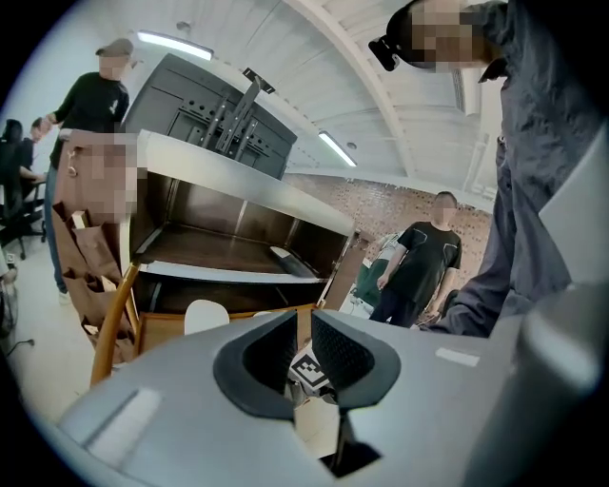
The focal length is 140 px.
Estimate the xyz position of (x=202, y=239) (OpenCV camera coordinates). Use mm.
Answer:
(-443, -13, 545)

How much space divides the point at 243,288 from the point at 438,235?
1.468 m

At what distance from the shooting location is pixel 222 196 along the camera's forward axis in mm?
655

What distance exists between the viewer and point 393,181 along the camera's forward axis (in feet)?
9.277

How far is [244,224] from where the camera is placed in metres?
0.779

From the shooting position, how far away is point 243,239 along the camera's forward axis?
0.769m

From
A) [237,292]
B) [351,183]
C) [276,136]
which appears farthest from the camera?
[351,183]

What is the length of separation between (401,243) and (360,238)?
2.231 ft

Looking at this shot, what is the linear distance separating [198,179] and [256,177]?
13.0cm

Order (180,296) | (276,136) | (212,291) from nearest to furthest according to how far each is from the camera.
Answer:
(180,296) < (212,291) < (276,136)

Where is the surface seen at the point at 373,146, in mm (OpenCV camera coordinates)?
(1352, -1880, 2369)

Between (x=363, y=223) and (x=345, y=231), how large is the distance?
2909 millimetres

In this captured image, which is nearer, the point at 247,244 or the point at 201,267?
the point at 201,267

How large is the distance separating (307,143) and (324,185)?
1.319 m

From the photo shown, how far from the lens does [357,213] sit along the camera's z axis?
11.018ft

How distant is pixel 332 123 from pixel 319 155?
61.31 inches

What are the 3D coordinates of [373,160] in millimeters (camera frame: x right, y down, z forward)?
(1555, -1860, 2818)

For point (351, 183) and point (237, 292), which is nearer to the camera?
point (237, 292)

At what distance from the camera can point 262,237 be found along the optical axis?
2.869 feet

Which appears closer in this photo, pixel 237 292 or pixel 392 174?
pixel 237 292

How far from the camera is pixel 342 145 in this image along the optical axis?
2.794m

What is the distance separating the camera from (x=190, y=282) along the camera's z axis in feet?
2.151

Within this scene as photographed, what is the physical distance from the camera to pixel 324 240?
74.9cm
